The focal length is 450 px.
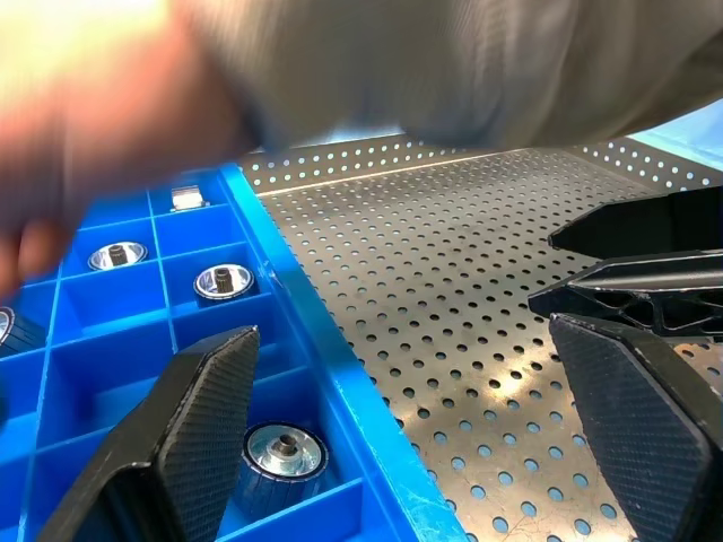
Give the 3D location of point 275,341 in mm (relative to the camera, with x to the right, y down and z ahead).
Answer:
(-52, 39, 257)

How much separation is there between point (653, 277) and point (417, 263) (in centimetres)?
22.1

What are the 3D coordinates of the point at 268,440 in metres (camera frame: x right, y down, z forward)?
(-0.040, 0.069, 0.183)

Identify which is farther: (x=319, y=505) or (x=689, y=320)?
(x=319, y=505)

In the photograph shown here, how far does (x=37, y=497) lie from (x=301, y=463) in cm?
9.1

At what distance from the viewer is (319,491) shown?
176 millimetres

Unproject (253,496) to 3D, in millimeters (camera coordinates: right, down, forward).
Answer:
(-42, 85, 168)

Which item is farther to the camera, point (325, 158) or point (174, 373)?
point (325, 158)

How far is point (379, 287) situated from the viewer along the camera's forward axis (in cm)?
31.5

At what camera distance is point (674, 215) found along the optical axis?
18.5 centimetres

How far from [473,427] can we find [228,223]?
0.717ft

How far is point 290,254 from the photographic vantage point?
0.805 ft

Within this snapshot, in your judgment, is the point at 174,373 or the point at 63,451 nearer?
the point at 174,373

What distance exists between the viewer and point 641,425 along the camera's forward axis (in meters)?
0.07

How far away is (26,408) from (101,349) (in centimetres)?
4.8

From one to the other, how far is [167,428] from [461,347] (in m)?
0.23

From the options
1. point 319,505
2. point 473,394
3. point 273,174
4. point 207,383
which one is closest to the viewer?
point 207,383

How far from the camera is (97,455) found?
0.203 feet

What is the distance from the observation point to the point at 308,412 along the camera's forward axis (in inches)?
8.29

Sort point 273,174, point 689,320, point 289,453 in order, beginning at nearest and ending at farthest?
point 689,320 → point 289,453 → point 273,174

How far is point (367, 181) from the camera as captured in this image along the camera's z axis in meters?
0.46

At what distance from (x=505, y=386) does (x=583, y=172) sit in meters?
0.34

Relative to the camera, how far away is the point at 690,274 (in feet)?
0.39
